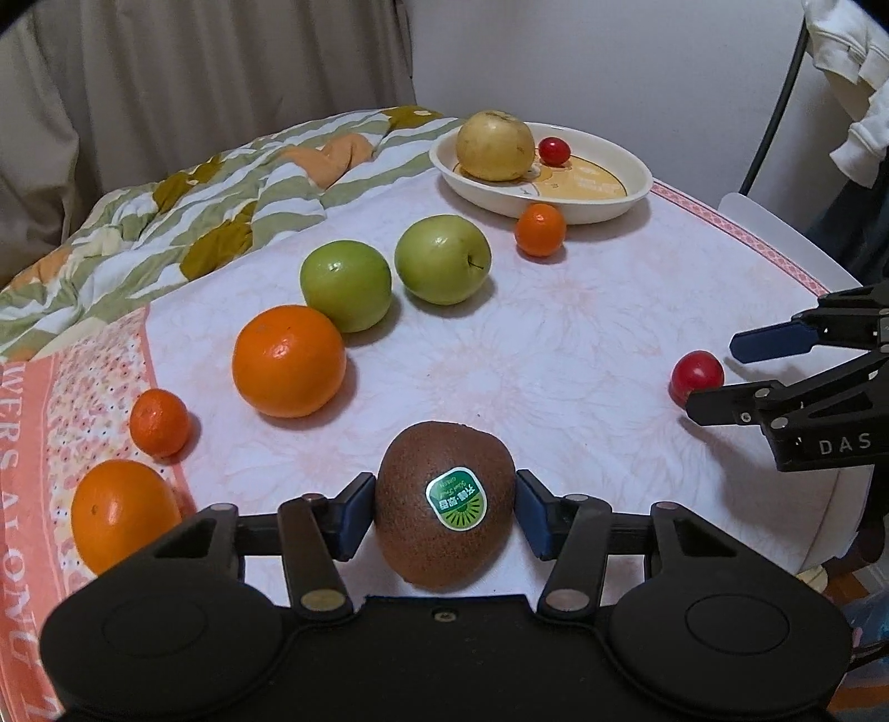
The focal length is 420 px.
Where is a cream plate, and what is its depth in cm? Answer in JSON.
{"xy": [507, 199], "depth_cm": 27.2}
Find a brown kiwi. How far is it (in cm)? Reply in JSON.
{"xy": [421, 545], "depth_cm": 12.8}
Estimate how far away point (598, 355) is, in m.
0.221
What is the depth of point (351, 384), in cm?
21.3
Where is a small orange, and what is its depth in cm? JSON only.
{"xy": [288, 359], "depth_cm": 17.7}
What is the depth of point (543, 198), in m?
0.262
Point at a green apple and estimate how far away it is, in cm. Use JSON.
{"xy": [443, 256], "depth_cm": 21.4}
